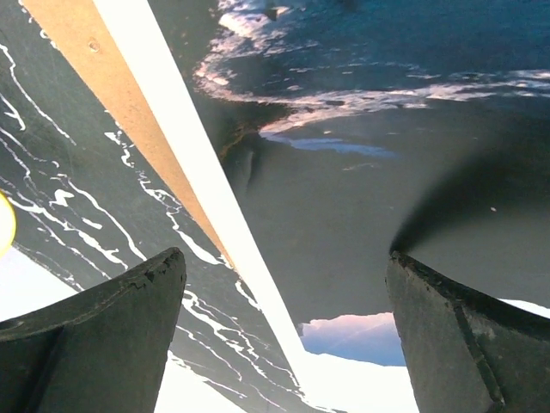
measured depth of the spot at [247, 263] = 19 centimeters
depth reading for the spot at [147, 172] = 16 centimeters
distance camera to the spot at [475, 112] = 10 centimeters
